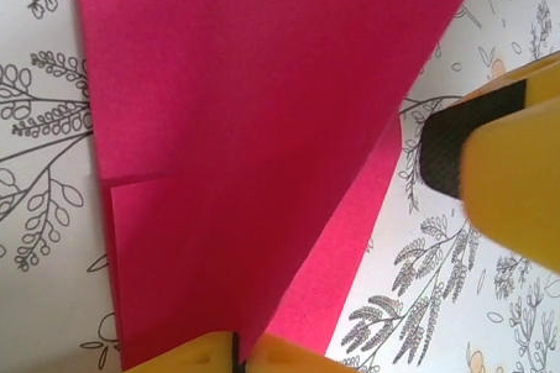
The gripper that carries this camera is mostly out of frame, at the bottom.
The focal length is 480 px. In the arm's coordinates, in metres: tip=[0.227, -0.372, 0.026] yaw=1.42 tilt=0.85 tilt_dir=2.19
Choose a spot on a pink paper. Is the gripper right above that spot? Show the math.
Pink paper: pixel (250, 68)
Going straight down, the gripper lands at: (204, 345)
Error right in the image ~ 0.006 m
Error up in the image ~ 0.060 m
Image right, in the arm's axes = (cos(yaw), sin(yaw)) = (cos(1.42), sin(1.42)) = (0.150, 0.989)
Image up, in the arm's axes = (-sin(yaw), cos(yaw)) = (-0.989, 0.150)
Move = error right * image right + error up * image up = 0.006 * (0.150, 0.989) + 0.060 * (-0.989, 0.150) = (-0.058, 0.015) m
Goal = tip + move = (0.227, -0.372) + (-0.058, 0.015) = (0.169, -0.357) m
Distance to move = sqrt((-0.058)**2 + 0.015**2) = 0.060 m
Lined up (within 0.02 m)? 0.060 >= 0.02, so no
